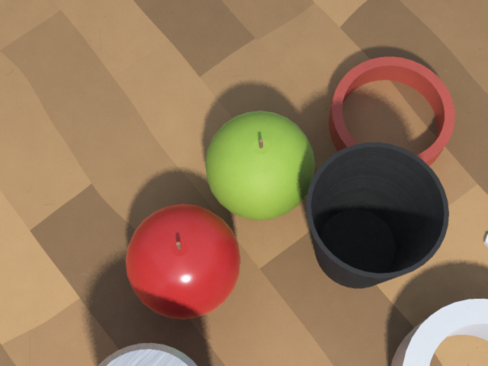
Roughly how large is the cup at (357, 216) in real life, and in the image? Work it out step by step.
Actual size ≈ 8.8 cm
Opposite edges: (310, 233), (443, 188)
Size in the image = sqrt((443 - 310)^2 + (233 - 188)^2) = 140 px
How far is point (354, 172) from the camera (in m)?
0.513
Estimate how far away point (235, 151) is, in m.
0.511
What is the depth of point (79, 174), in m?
0.578
